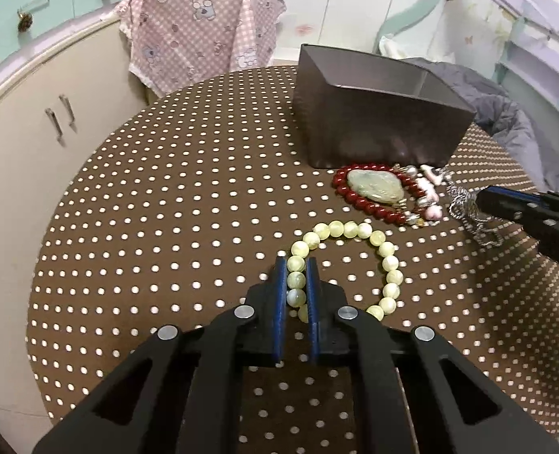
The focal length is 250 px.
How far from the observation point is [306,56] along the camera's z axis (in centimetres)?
15.7

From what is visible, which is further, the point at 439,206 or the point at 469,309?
the point at 439,206

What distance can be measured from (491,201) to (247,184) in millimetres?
174

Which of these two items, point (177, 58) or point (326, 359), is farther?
point (177, 58)

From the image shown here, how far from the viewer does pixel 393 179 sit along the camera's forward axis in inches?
6.58

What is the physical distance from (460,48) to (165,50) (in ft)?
6.197

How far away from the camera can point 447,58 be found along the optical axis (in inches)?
46.06

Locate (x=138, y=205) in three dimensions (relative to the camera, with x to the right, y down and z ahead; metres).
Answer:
(-0.092, -0.012, 0.143)

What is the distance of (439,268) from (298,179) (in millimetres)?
114

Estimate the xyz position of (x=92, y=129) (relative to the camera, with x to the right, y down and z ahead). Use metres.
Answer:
(-0.603, -0.285, 0.578)

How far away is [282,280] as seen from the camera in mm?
106

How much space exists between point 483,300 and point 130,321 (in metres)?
0.212

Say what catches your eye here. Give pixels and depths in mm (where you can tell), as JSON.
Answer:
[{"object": "red beads", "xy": [375, 207], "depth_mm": 154}, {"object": "dark box", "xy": [375, 127], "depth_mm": 150}, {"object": "pale bead bracelet", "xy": [389, 264]}, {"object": "dotted tablecloth", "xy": [173, 216], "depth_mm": 142}, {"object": "yellow bead bracelet", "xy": [348, 262]}]

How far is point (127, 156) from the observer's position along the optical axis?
16.8cm

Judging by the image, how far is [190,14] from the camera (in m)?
0.579

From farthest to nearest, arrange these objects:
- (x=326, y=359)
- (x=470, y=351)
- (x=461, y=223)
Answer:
1. (x=461, y=223)
2. (x=470, y=351)
3. (x=326, y=359)

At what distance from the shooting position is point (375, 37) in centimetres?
116.9

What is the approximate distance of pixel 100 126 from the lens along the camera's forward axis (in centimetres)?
62.3
